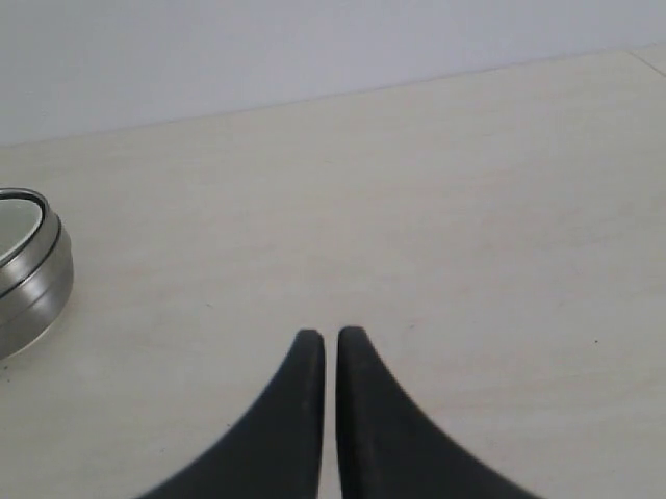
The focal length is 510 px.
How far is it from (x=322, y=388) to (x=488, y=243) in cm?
32.3

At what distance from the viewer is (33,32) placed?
1.990 ft

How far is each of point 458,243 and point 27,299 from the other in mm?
306

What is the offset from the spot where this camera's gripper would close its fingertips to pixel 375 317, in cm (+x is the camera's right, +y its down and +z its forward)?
(3.0, 2.8, 22.4)

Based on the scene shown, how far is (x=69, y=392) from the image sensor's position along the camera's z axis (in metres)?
0.33

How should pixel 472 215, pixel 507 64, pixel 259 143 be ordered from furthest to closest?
1. pixel 507 64
2. pixel 259 143
3. pixel 472 215

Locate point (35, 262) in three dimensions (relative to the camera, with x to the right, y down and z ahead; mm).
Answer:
(-199, 23, 348)

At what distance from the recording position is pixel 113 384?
331 millimetres

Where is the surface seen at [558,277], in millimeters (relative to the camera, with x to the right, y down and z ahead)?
(154, 33, 351)

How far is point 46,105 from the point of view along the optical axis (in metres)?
0.66

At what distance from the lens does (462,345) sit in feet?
1.03

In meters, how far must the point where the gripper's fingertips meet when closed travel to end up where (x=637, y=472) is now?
0.21

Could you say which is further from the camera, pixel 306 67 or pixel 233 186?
pixel 306 67

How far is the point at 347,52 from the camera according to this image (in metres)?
0.64

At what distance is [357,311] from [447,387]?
0.270 feet

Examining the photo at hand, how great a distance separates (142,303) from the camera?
39.0cm

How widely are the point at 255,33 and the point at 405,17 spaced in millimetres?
180

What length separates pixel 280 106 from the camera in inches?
25.91

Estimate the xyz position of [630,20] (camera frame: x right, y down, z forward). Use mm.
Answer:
(363, -254, 630)

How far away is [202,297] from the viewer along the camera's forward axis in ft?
1.26

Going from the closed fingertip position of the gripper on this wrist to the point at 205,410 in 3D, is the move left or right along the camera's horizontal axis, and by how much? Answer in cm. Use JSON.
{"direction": "left", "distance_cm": 7.4}

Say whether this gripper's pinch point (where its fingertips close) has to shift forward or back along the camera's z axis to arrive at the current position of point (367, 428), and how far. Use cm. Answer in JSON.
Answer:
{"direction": "back", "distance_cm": 4.4}

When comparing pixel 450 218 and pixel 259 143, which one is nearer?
pixel 450 218

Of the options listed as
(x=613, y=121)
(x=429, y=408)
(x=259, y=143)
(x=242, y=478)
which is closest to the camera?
(x=242, y=478)

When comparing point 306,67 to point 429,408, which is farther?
point 306,67

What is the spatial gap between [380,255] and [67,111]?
49.4 centimetres

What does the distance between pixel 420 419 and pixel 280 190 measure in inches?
16.64
